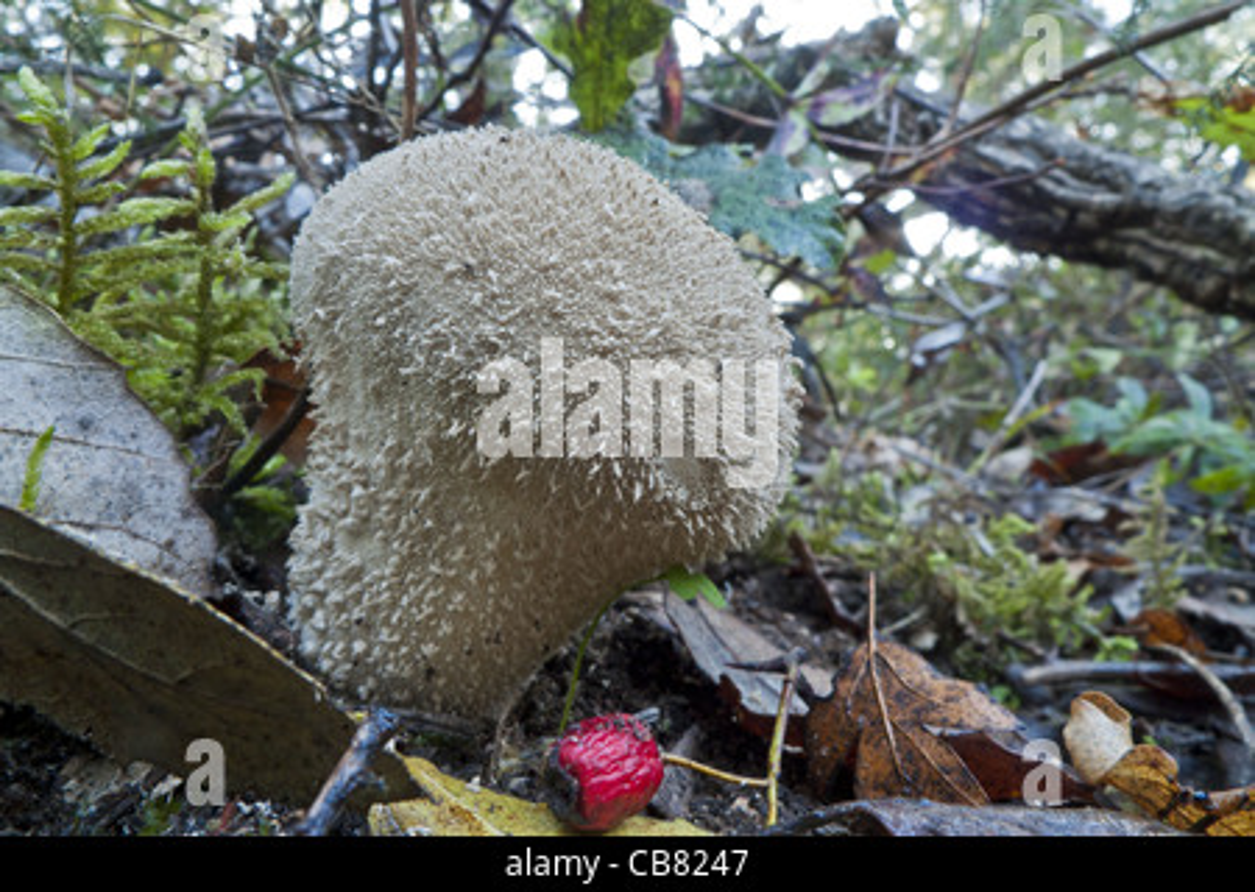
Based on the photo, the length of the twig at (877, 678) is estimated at 25 millimeters.
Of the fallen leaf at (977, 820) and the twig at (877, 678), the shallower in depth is the fallen leaf.
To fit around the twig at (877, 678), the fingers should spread 1 millimeter.
